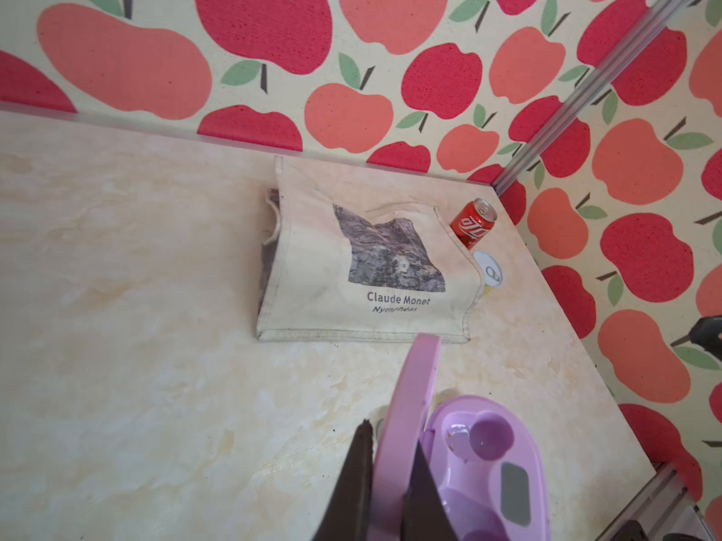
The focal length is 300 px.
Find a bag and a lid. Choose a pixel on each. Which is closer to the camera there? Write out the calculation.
Bag: pixel (365, 275), depth ≈ 41.8 cm
Lid: pixel (491, 269), depth ≈ 58.3 cm
Comparison: 41.8 < 58.3
Closer to the camera: bag
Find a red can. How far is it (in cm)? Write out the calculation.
Location: (473, 222)
Opposite edges: (458, 237), (490, 205)
Span in the image = √((490 − 458)² + (237 − 205)²) = 45 px
Real span ≈ 8.3 cm
Distance = focal length × real span ÷ span in the image = 300 × 8.3 ÷ 45 = 55.3 cm
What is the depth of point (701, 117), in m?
0.58
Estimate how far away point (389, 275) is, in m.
0.43
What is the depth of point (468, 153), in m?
0.81
